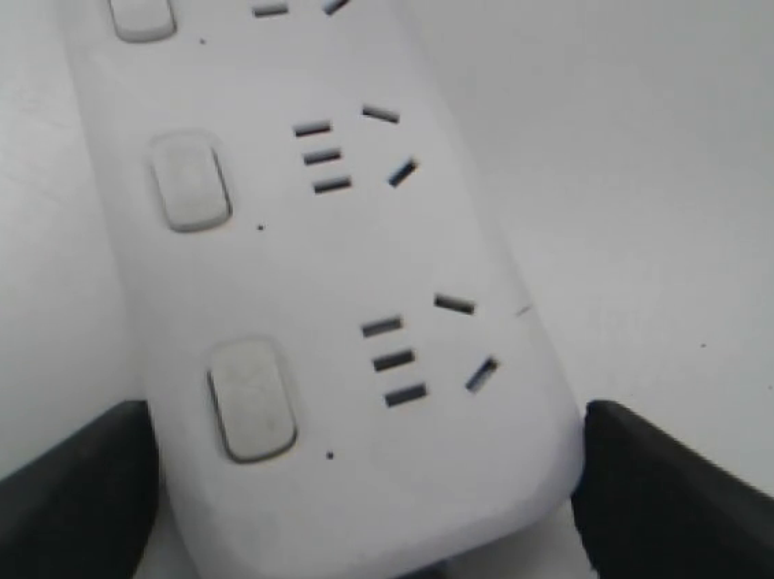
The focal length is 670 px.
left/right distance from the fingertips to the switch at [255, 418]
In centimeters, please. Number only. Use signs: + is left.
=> 1.8
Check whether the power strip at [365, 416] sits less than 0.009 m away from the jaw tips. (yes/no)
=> No
